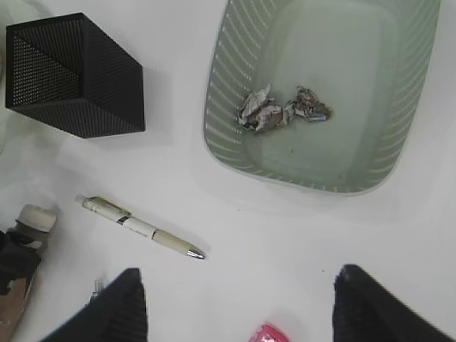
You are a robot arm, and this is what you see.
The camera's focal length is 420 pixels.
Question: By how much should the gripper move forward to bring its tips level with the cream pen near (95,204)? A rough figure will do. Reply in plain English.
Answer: Only counting the approach direction, the cream pen near (95,204) is forward of the fingertip plane by 29 cm.

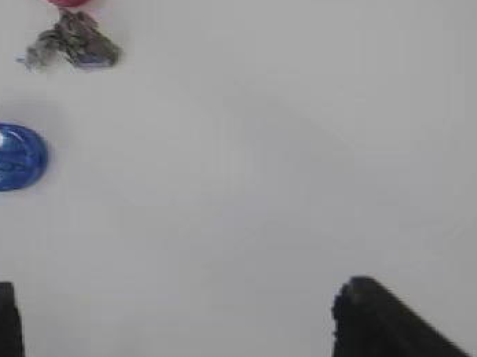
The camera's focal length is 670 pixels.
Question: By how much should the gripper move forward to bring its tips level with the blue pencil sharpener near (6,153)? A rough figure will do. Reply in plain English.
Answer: Only counting the approach direction, the blue pencil sharpener near (6,153) is forward of the fingertip plane by 23 cm.

